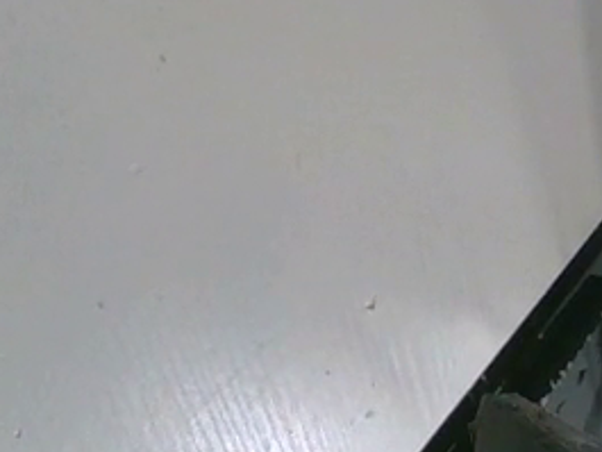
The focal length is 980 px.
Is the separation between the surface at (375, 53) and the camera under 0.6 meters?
yes
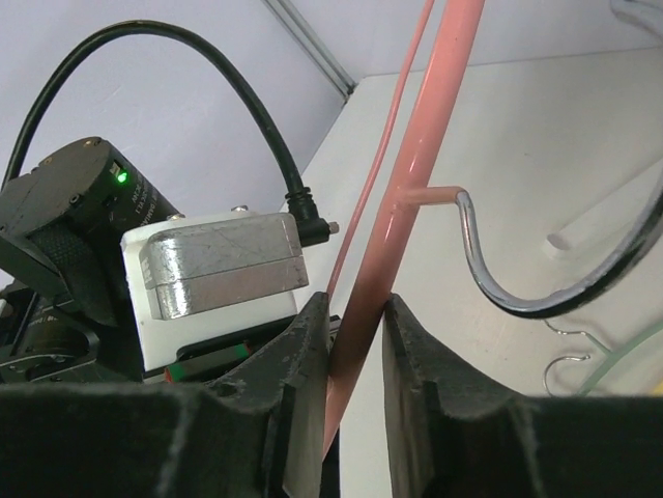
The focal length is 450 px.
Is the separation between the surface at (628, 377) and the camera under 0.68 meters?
yes
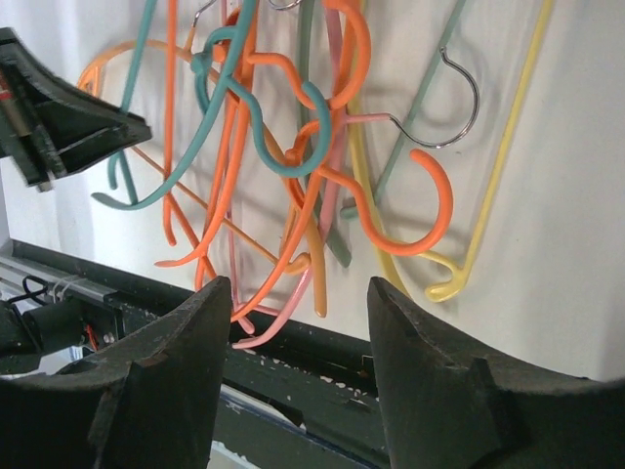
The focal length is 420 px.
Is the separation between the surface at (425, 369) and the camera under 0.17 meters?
yes
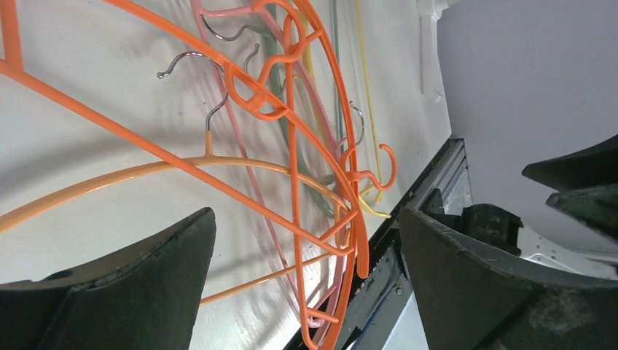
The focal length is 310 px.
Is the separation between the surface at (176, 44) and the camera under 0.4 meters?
yes
